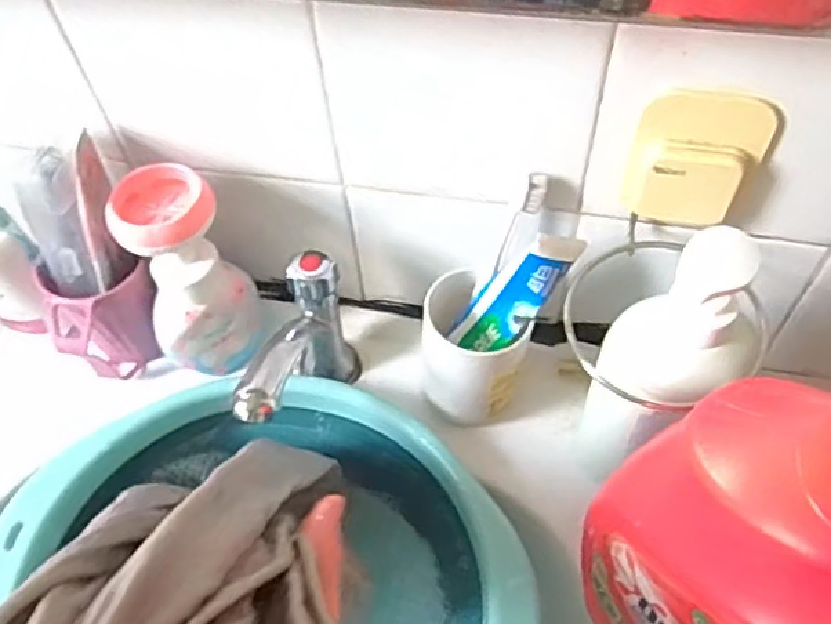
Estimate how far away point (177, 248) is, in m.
0.51
